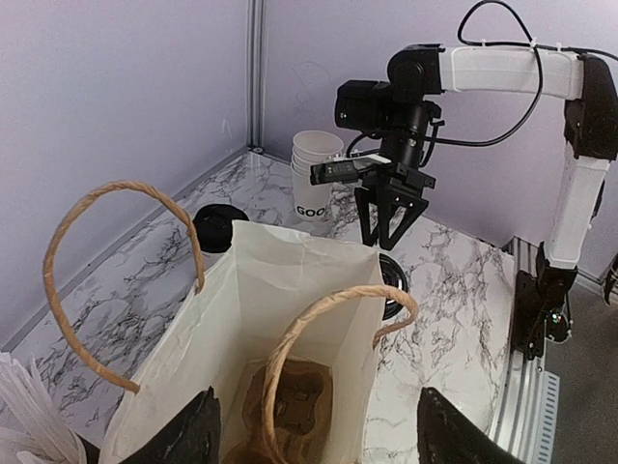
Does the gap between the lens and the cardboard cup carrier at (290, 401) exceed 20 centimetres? yes
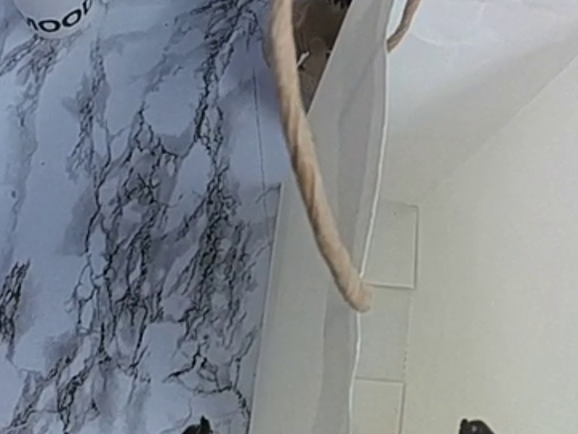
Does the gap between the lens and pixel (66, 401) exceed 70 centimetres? no
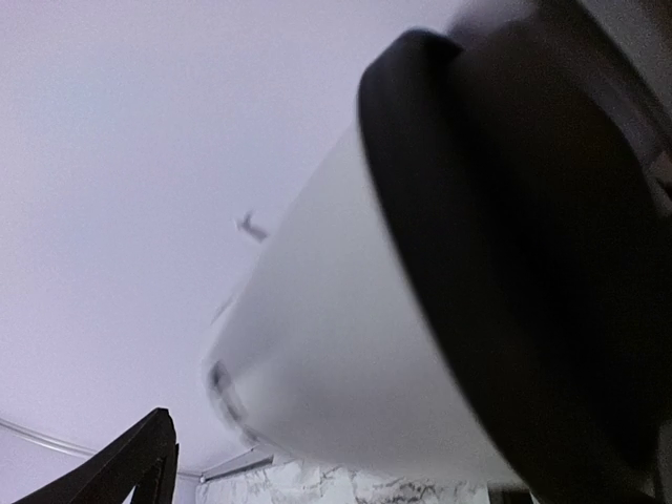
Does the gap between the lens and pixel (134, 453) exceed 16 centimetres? no
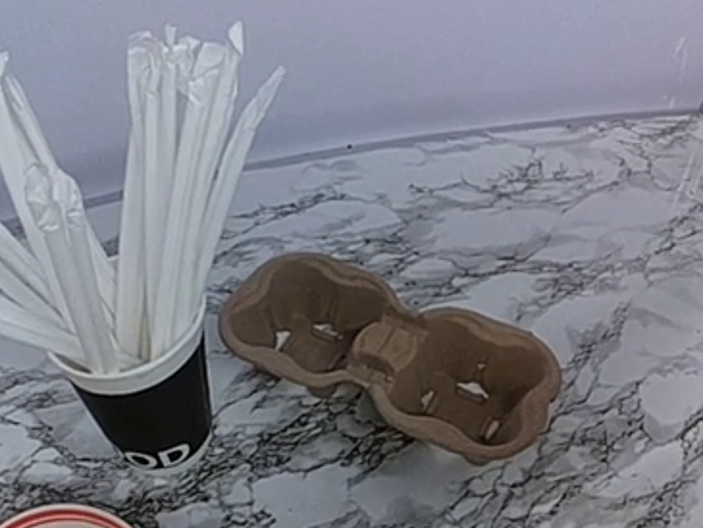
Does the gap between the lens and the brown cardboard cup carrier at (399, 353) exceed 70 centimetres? no
